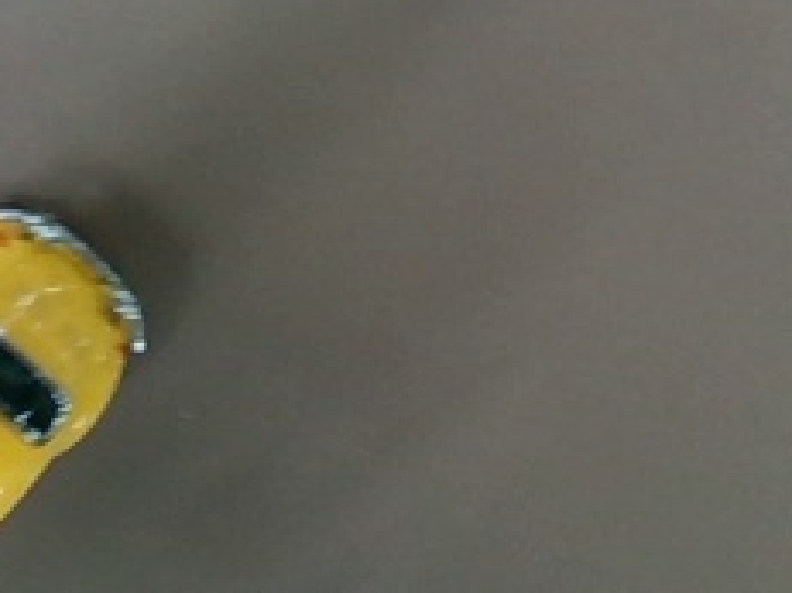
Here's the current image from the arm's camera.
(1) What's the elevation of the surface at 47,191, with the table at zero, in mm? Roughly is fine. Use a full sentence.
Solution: Measured up from the table, the surface at 47,191 is at 0 millimeters.
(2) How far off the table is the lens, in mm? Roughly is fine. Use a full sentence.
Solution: The camera is 248 millimeters above the table.
